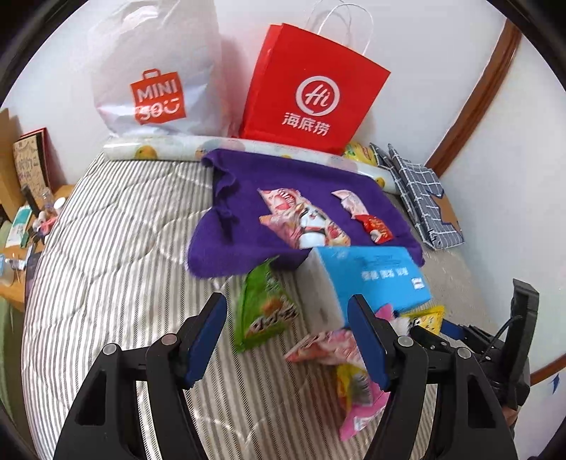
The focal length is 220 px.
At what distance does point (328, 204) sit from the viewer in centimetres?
36.8

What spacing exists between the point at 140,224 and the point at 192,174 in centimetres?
12.7

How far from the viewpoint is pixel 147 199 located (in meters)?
0.252

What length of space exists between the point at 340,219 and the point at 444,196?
47.6 centimetres

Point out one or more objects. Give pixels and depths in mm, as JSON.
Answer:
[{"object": "green packet", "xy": [265, 308], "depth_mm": 178}, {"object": "small red packet", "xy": [376, 230], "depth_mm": 333}, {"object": "rolled mat", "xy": [155, 151], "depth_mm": 282}, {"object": "blue box", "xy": [368, 279], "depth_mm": 204}, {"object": "pink packet", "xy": [279, 201], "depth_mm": 303}, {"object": "white plastic bag", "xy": [155, 81], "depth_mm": 216}]

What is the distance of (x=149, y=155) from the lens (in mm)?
283

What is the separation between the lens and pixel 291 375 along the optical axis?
175 millimetres

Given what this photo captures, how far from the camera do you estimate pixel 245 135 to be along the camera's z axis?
1.264 feet

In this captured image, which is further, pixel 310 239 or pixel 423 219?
pixel 423 219

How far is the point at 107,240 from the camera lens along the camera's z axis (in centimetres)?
19.2

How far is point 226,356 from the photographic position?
171 millimetres

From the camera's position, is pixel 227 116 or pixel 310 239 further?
pixel 227 116

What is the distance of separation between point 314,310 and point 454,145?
2.583 ft

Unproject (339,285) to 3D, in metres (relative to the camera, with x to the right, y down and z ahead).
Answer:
(0.048, 0.040, 0.191)

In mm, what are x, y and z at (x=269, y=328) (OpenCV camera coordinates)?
(-16, 78, 182)

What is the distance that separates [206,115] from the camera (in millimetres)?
302

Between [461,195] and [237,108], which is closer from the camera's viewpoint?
[237,108]

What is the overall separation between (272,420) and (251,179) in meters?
0.328
